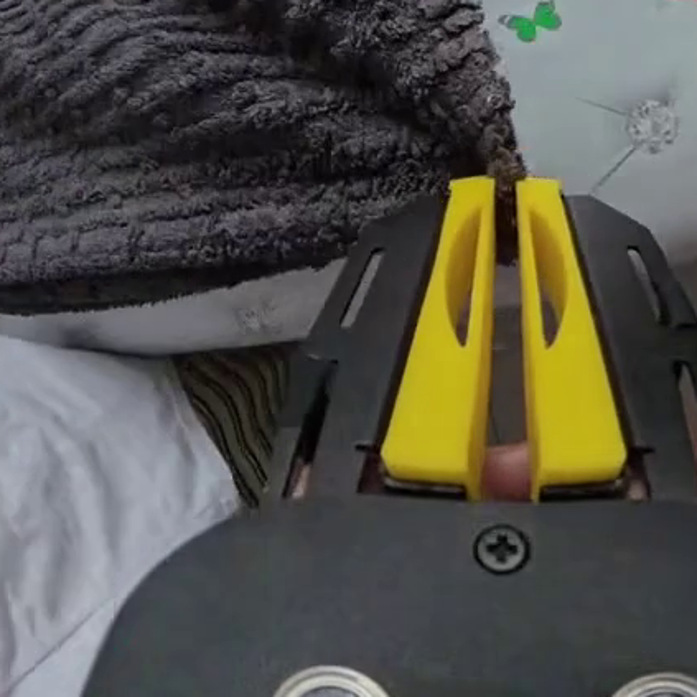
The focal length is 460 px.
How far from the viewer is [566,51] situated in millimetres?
198

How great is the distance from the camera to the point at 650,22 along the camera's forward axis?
17.4 centimetres

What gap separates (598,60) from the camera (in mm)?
192

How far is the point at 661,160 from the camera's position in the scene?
19.6cm

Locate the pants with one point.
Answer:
(170, 94)

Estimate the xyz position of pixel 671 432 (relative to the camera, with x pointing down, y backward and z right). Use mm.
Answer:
(16, -59, 46)

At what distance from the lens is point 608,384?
67 mm

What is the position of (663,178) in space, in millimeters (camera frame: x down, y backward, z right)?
(-85, -199, 170)

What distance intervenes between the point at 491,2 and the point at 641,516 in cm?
27.0

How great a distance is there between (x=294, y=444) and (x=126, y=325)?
1.079 feet

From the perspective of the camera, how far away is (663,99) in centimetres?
18.5

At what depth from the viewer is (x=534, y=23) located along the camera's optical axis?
0.652 ft

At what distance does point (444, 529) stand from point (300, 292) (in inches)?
9.69

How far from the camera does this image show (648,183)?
0.664ft
